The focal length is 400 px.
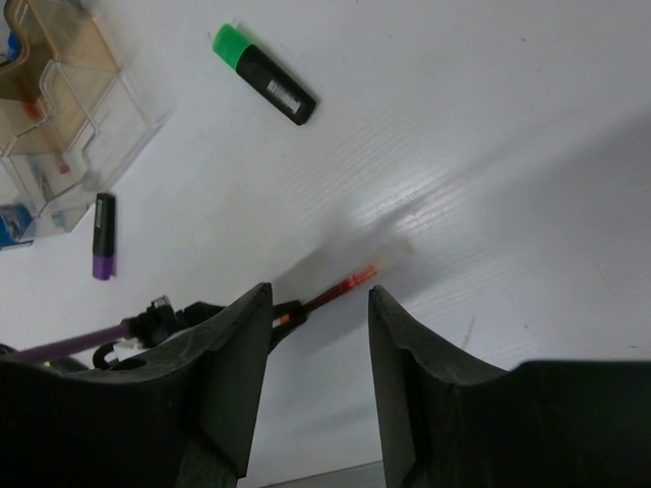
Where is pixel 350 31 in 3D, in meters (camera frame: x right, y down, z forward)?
(0.012, -0.152, 0.288)

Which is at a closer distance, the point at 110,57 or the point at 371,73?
the point at 371,73

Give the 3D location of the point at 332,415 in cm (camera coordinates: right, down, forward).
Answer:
(-0.2, 16.0, 36.6)

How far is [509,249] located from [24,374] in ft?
0.89

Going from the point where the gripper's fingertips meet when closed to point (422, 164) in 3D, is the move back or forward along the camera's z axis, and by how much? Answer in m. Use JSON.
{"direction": "forward", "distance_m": 0.132}

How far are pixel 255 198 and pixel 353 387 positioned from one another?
188 millimetres

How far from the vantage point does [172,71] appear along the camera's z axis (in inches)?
14.93

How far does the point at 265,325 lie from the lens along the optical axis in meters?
0.14

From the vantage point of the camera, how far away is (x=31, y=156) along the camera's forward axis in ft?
1.49

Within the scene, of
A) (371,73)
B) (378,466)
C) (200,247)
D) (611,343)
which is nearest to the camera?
(611,343)

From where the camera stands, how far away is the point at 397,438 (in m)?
0.08

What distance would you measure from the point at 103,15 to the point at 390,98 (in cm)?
33.5

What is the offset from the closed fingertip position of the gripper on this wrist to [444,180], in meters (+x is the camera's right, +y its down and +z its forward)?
(0.082, -0.061, 0.127)

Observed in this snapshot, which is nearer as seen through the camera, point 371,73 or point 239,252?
point 371,73

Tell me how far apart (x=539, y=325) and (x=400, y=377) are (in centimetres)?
22.9

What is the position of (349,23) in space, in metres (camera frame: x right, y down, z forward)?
(0.011, -0.157, 0.287)

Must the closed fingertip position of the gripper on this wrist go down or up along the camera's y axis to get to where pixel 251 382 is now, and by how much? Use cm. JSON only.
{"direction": "down", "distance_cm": 2.2}

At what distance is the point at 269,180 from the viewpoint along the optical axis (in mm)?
348

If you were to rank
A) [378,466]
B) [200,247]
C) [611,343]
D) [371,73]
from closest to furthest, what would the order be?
[611,343], [371,73], [378,466], [200,247]

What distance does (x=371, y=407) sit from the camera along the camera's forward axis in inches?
13.50

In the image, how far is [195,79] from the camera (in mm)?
367

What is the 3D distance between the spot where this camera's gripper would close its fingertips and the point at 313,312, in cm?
20.9

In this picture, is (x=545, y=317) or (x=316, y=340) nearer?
(x=545, y=317)

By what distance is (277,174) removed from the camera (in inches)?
13.50

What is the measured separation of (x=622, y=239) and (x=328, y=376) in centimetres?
24.9

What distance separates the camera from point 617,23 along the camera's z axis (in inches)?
8.48
